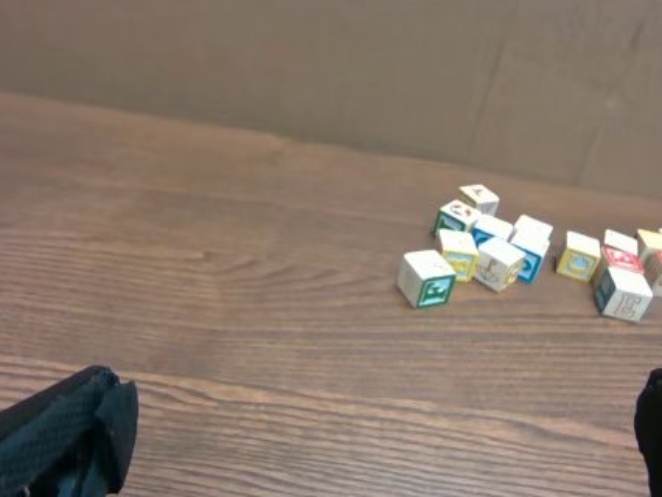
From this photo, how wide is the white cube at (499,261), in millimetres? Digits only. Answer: 36
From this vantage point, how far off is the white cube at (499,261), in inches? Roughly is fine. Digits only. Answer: 16
